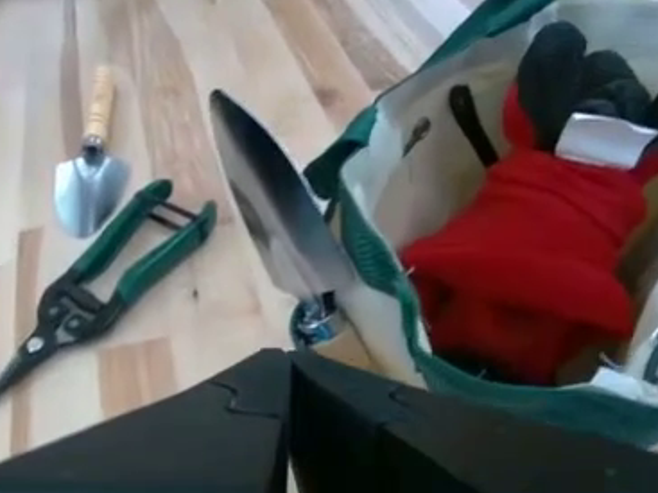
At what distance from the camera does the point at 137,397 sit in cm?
26.9

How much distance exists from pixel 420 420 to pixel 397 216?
193 mm

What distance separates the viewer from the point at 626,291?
24.2cm

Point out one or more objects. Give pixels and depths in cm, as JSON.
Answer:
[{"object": "glove", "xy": [549, 219], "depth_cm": 23.3}, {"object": "silver trowel blade", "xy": [273, 199], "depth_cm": 16.8}]

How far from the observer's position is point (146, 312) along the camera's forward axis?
1.000ft

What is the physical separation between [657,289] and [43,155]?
1.198 ft

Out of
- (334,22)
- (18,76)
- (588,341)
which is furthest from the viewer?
(334,22)

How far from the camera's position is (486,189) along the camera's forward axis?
256mm

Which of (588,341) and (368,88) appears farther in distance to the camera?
(368,88)

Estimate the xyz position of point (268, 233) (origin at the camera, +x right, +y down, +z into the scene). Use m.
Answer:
(-0.019, -0.004, 0.178)

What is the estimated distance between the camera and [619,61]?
24.7 centimetres

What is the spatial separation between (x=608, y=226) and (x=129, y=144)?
30.4 centimetres

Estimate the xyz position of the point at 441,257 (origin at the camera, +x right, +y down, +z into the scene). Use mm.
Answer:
(43, 5, 240)

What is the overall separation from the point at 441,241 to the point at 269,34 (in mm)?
343

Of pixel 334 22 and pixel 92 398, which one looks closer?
pixel 92 398

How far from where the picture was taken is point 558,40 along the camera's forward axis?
0.23m

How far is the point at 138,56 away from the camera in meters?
0.49

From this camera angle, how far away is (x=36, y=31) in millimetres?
507
